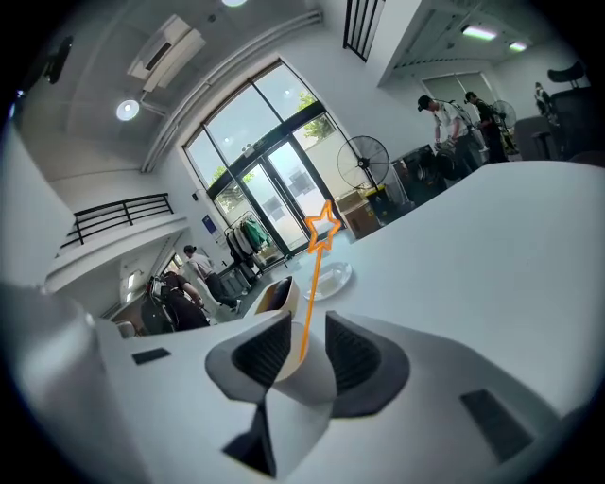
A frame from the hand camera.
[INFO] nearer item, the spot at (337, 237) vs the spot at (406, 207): the spot at (406, 207)
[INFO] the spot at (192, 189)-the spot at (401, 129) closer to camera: the spot at (401, 129)
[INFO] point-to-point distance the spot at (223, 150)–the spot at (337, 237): 3.65 meters
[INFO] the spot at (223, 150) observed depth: 3.06 meters
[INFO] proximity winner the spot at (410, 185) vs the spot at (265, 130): the spot at (410, 185)
